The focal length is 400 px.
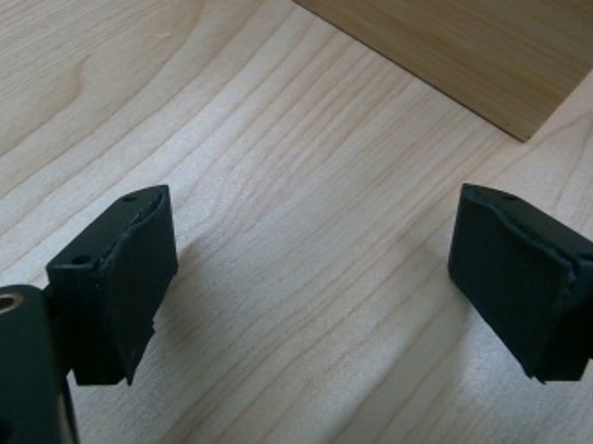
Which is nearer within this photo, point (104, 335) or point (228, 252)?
point (104, 335)

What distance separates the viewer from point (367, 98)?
126 mm

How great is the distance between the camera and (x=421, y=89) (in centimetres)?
12.9

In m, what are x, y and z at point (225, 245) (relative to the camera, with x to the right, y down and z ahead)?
(-0.019, 0.006, 0.104)

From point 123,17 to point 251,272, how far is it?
0.11 m

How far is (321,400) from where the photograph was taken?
0.292 ft

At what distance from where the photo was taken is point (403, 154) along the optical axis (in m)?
0.12

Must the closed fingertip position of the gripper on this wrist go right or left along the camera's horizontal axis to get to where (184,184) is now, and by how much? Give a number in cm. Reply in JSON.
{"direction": "left", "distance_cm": 3.4}

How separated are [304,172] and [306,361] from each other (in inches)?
2.01

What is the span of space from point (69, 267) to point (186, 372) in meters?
0.04

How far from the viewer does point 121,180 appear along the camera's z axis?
11.1 cm

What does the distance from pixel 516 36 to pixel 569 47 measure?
12 mm

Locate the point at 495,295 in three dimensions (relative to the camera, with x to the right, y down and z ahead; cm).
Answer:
(3.8, 1.4, 7.7)

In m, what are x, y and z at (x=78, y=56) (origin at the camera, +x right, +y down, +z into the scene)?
(-0.073, -0.055, 0.131)

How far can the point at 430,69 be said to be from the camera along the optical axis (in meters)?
0.12

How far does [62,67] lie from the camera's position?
0.13m

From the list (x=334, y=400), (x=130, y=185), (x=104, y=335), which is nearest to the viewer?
(x=104, y=335)

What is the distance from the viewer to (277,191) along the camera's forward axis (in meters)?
0.11

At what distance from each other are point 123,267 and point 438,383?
0.236ft

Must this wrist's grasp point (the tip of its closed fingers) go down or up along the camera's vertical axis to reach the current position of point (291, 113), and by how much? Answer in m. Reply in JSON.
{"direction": "up", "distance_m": 0.029}

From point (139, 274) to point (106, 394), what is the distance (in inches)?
1.43

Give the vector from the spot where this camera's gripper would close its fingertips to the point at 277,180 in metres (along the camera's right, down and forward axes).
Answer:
(-0.008, -0.007, 0.005)

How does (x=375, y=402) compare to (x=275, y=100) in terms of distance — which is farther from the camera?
(x=275, y=100)

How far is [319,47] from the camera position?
136 millimetres

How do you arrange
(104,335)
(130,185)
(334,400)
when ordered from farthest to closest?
(130,185), (334,400), (104,335)

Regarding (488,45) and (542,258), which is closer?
(542,258)

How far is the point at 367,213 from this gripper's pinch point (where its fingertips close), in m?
0.02
